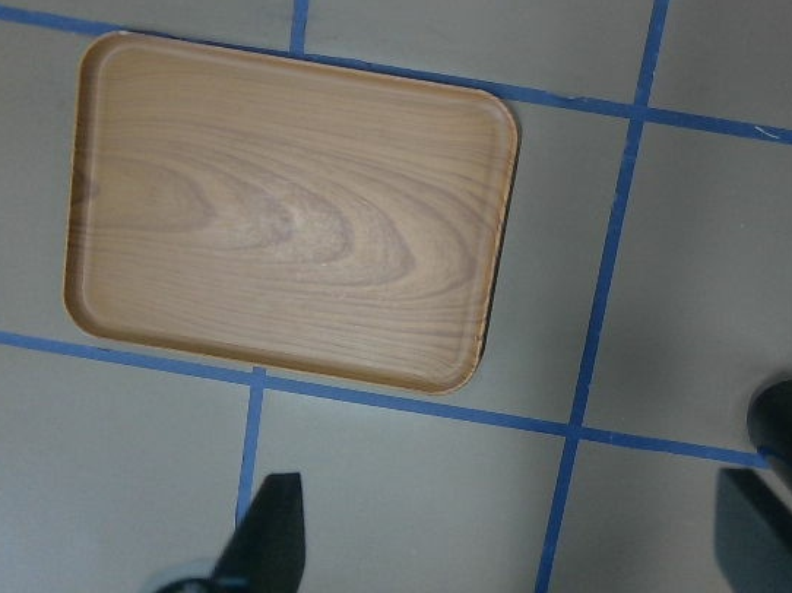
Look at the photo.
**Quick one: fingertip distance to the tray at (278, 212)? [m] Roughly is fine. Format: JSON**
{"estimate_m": 0.37}

